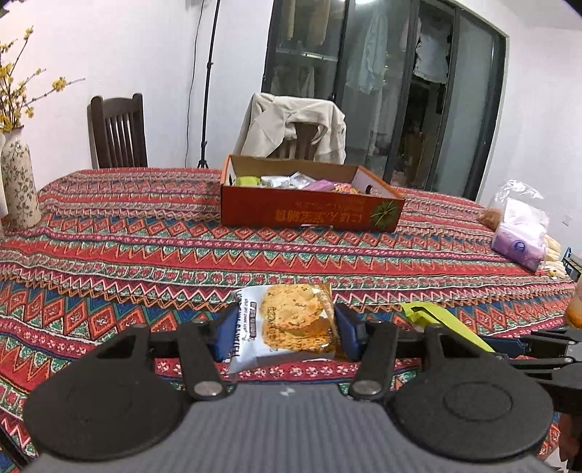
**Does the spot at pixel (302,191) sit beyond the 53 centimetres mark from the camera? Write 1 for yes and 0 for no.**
0

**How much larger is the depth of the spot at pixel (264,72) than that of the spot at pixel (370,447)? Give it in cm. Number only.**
163.7

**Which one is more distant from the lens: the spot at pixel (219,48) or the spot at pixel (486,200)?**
spot at pixel (486,200)

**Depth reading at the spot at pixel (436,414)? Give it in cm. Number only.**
4.5

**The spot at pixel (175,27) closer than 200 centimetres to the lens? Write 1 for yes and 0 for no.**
1

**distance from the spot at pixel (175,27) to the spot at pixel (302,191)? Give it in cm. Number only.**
141.9

